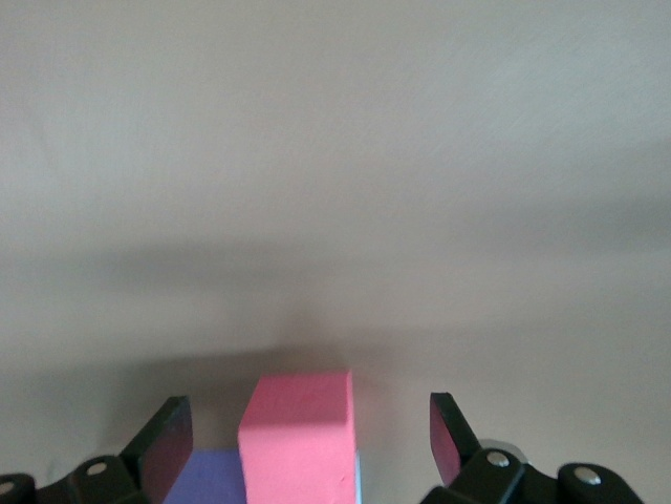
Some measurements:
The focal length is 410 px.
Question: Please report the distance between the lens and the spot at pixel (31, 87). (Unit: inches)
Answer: 9.6 inches

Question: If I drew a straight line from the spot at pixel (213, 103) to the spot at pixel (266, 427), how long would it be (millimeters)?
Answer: 185 millimeters

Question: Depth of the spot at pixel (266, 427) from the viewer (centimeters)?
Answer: 20.4 centimeters

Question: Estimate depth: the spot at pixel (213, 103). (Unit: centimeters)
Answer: 24.0 centimeters

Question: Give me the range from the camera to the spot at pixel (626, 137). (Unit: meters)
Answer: 0.233 meters

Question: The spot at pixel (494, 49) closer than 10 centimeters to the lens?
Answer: No

